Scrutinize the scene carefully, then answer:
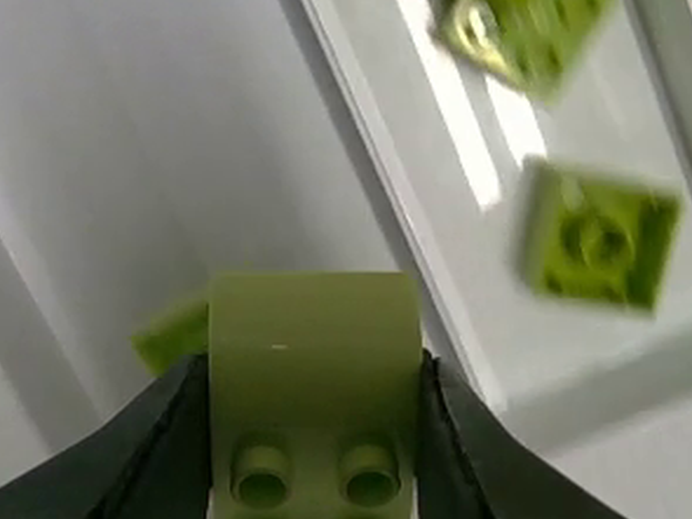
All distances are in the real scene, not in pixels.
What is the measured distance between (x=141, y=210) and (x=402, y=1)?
8.7cm

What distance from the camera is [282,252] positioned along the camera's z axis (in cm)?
25.0

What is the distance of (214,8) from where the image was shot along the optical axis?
23.4 cm

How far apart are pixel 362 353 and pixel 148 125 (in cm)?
12.7

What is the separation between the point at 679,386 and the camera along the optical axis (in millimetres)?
234

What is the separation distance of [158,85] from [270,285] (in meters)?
0.113

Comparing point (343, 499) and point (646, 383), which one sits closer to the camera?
point (343, 499)

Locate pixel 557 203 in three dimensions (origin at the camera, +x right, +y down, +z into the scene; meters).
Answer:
(0.052, -0.014, 0.227)

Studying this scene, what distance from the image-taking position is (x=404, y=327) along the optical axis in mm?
139

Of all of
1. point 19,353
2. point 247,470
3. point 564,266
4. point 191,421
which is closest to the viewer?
point 191,421

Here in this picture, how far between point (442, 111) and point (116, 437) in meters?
0.157

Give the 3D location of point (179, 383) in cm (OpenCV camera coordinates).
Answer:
(-2.3, 1.7, 12.8)

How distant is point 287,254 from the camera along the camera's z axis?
0.250 metres

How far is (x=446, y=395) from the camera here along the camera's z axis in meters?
0.123

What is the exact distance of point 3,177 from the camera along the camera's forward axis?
24.4cm

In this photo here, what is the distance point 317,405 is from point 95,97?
13.3 centimetres

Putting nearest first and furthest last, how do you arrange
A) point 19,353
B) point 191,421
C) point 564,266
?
point 191,421
point 564,266
point 19,353

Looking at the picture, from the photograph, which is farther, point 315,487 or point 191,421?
point 315,487

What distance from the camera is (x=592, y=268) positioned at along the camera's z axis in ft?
0.757

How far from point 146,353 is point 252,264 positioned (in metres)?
0.037

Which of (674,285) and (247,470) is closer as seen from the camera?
(247,470)

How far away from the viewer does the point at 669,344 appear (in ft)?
0.838

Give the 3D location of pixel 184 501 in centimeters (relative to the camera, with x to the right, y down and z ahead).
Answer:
(-1.6, 2.4, 9.2)
